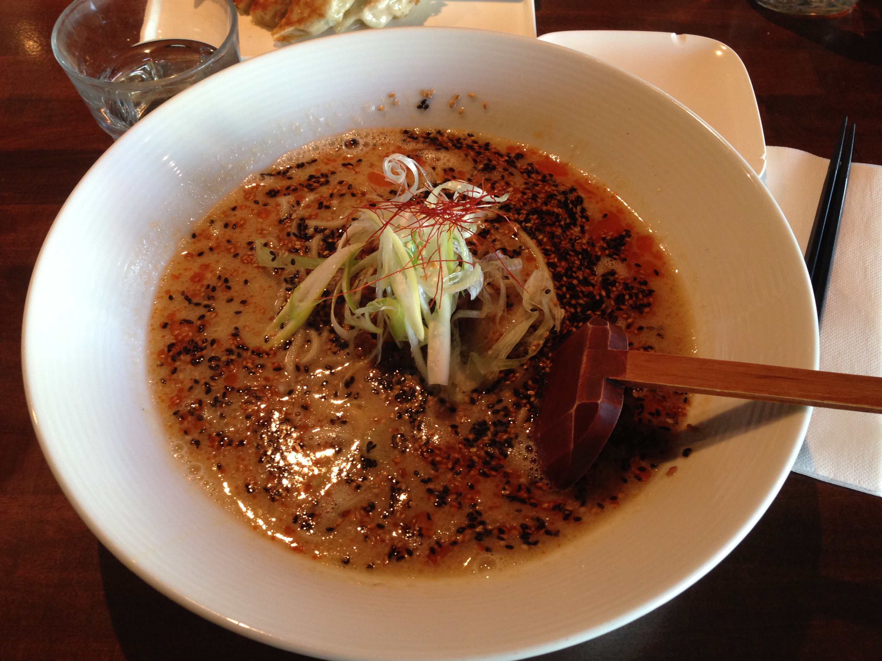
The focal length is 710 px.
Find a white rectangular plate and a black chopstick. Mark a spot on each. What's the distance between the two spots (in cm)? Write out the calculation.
White rectangular plate: at (685, 77), depth: about 32.5 cm
Black chopstick: at (828, 218), depth: about 26.7 cm
Gap across the image: about 8.1 cm
Depth gap = 32.5 - 26.7 = 5.8 cm
Straight-line distance = sqrt(gap across the image^2 + depth gap^2) = sqrt(8.1^2 + 5.8^2) = 10.0 cm
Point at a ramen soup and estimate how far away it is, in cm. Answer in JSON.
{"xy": [378, 394], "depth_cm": 23.8}
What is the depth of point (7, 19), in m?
0.37
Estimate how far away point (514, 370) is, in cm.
24.0
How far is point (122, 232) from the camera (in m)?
0.24
